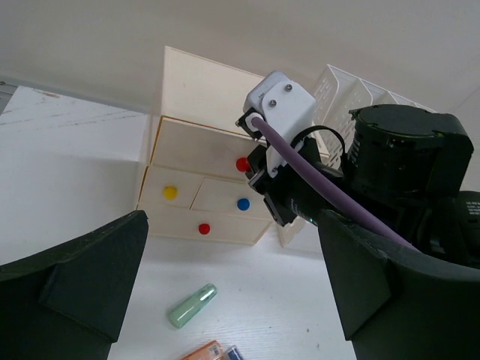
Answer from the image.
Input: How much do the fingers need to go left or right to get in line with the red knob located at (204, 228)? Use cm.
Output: 5.5 cm left to line up with the red knob located at (204, 228).
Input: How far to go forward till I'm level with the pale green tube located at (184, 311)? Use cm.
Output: 3.8 cm in the pointing direction.
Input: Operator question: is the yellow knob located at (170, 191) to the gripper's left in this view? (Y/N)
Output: Y
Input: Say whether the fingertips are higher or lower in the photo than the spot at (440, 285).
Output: In the photo, the fingertips appear higher than the spot at (440, 285).
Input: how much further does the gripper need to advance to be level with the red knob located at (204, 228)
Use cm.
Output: 16.5 cm forward.
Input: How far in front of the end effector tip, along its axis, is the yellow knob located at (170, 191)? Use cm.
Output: Roughly 16.2 cm.
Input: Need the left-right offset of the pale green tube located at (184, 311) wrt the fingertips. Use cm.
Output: Around 7.6 cm left.
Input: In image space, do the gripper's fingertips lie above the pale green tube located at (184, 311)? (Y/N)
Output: Y.
